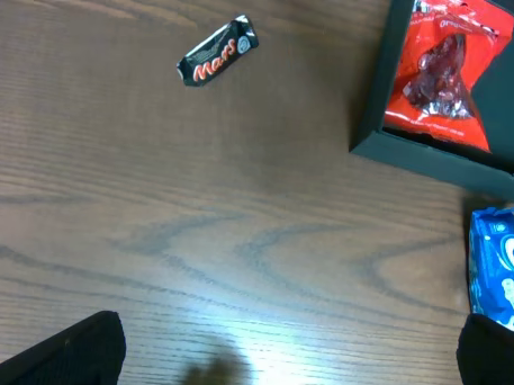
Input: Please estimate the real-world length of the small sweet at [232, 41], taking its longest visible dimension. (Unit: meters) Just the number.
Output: 0.082
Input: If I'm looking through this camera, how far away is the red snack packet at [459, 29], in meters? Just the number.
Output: 0.328
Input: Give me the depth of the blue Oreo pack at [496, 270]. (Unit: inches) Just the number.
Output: 12.7
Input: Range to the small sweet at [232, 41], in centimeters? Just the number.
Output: 33.7
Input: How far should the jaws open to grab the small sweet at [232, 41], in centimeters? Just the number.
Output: 3.3
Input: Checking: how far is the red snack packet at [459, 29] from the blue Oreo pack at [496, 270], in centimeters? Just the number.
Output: 21.9
